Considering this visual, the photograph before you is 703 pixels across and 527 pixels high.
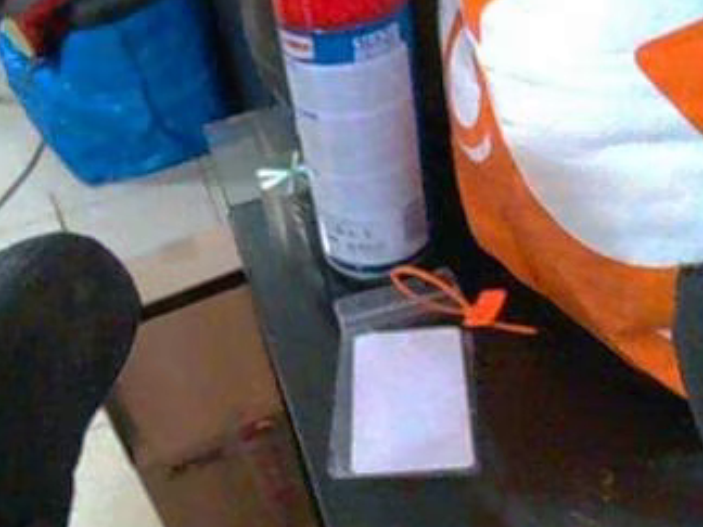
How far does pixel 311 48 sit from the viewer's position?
37.2 centimetres

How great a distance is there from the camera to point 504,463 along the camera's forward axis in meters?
0.361

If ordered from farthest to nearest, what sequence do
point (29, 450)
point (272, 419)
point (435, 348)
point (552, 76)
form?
point (272, 419)
point (435, 348)
point (552, 76)
point (29, 450)

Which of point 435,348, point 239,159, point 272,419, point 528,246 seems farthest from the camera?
point 272,419

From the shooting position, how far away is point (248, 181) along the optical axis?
54.0 cm

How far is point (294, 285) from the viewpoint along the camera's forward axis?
0.462 meters

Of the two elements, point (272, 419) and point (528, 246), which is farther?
point (272, 419)

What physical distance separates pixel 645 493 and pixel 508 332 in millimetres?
96

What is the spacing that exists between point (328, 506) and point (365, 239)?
133mm

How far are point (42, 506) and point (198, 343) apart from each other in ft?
2.714

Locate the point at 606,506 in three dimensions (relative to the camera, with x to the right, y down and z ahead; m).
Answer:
(0.096, 0.092, 0.340)

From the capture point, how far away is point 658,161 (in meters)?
0.293

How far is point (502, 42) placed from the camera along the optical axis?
306 mm

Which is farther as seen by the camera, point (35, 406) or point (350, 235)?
point (350, 235)

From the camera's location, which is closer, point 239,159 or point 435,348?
point 435,348

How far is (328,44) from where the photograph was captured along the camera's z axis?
14.45 inches

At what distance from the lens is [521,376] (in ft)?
1.283

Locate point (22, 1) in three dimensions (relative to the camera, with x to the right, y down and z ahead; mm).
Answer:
(-509, -405, 1334)

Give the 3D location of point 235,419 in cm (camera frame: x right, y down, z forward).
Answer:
(-11.1, 15.0, 85.0)

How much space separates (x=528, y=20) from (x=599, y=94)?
3.4 cm

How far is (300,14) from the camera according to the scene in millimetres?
364

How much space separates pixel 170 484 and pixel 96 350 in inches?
32.04

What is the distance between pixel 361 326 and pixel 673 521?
16.2cm
